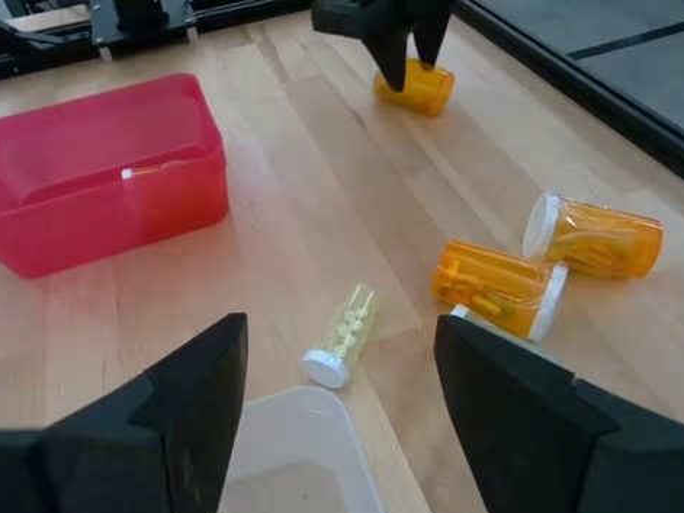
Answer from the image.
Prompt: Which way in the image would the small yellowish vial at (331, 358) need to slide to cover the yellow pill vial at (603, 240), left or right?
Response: right

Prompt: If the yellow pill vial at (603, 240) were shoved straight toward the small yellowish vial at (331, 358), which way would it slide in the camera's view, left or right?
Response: left

